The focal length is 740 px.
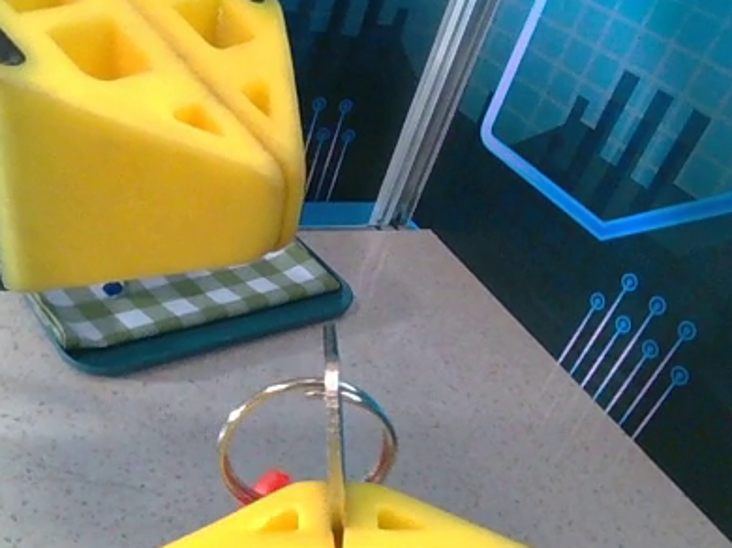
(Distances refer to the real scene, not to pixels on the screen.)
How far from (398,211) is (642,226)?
35.6 cm

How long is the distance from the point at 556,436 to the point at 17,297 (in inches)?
19.80

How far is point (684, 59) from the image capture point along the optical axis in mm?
681

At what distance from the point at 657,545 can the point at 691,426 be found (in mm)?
118

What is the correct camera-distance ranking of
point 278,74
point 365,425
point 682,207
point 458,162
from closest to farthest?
point 278,74 < point 365,425 < point 682,207 < point 458,162

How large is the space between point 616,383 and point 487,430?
163 mm

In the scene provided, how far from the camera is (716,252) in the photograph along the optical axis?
666mm

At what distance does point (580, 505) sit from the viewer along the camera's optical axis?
0.636m

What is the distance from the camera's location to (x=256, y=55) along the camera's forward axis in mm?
104

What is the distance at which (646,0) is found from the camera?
2.325 feet

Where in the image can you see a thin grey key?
(331,393)

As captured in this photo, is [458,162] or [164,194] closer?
[164,194]

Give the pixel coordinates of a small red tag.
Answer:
[273,485]

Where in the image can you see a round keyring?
[393, 440]

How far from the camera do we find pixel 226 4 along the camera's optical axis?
0.353 feet

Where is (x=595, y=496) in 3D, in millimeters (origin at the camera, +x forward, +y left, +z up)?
(654, -199, -193)

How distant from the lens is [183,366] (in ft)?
2.023

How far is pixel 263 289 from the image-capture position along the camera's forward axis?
0.724 meters

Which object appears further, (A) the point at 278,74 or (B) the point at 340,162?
(B) the point at 340,162

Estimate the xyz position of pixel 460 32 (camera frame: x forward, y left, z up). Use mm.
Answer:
(871, -112, 287)
